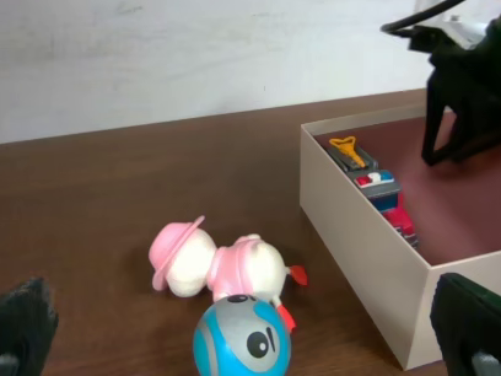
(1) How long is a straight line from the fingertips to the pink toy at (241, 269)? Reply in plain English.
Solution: From the end effector fingertips to the pink toy at (241, 269) it is 19.5 cm.
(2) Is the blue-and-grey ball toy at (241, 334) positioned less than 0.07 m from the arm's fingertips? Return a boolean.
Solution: False
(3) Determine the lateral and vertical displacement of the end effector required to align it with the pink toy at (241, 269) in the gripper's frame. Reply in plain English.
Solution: The alignment correction needed for the pink toy at (241, 269) in the tool frame is 0.4 cm left and 12.6 cm down.
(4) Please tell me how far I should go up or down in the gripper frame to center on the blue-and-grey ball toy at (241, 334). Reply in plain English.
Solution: In the end effector's frame, the vertical correction needed to align with the blue-and-grey ball toy at (241, 334) is 11.3 cm down.
